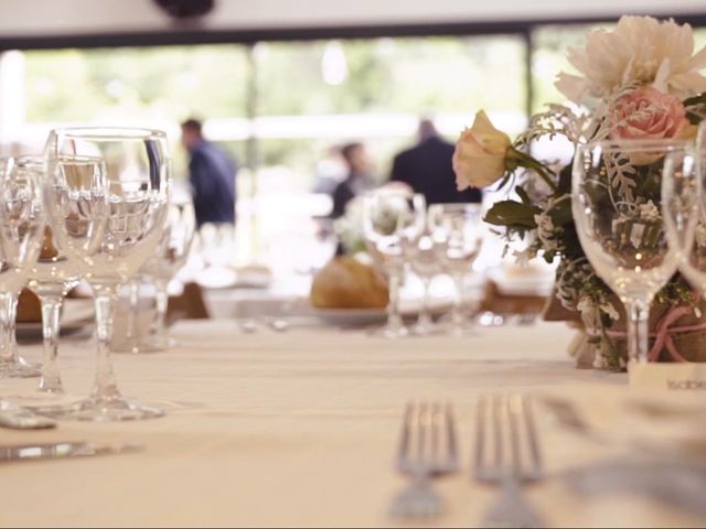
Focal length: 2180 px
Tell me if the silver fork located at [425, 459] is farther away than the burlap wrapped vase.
No
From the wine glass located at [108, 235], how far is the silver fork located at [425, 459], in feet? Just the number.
1.1
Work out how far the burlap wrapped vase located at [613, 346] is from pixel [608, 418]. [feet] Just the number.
1.5
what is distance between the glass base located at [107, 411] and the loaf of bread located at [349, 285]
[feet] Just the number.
3.2
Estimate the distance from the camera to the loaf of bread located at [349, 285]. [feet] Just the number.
7.5
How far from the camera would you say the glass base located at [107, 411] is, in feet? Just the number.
4.3
